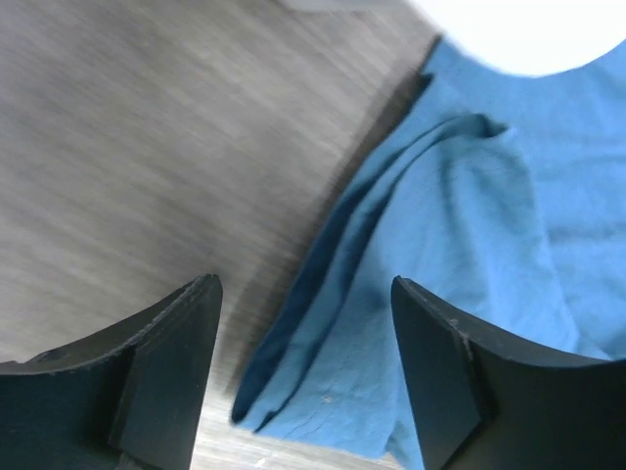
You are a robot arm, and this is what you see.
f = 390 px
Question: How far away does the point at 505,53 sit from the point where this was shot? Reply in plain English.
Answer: Depth: 2.5 inches.

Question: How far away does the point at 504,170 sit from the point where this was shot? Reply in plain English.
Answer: Depth: 6.8 inches.

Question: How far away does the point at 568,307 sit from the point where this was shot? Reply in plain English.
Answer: Depth: 9.4 inches.

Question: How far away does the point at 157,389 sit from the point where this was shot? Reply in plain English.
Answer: Depth: 3.5 inches.

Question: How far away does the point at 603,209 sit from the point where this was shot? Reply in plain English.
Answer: Depth: 9.3 inches.

